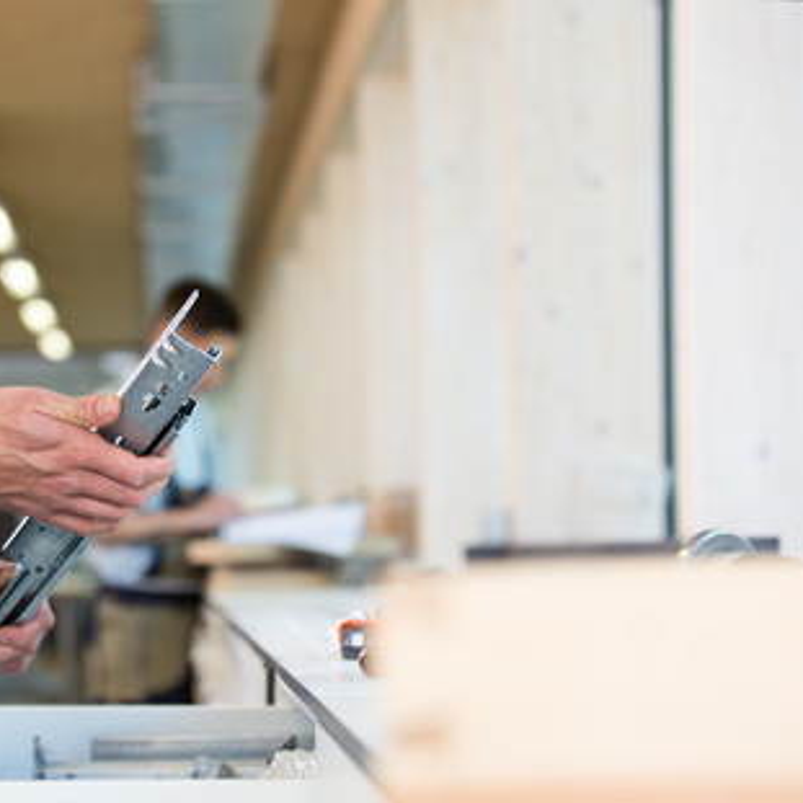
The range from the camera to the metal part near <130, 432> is 170.1 centimetres.
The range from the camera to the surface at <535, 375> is 282.0 centimetres.
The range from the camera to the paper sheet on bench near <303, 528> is 343.4 centimetres.
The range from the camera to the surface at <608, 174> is 285.5 centimetres.
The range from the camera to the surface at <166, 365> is 168.5 centimetres.
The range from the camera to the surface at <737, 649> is 133.1 centimetres.
